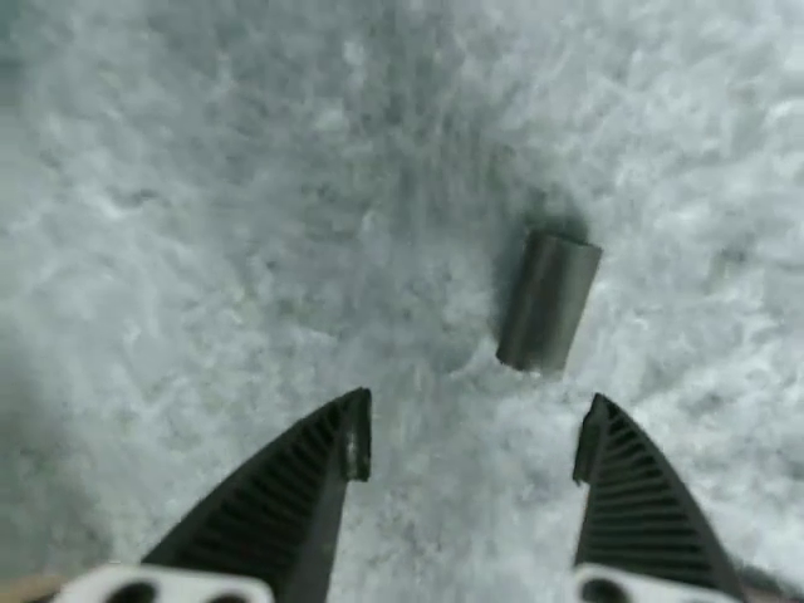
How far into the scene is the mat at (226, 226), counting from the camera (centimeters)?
I'd say 15.1 cm.
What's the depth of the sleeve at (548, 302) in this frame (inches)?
Its depth is about 5.3 in.
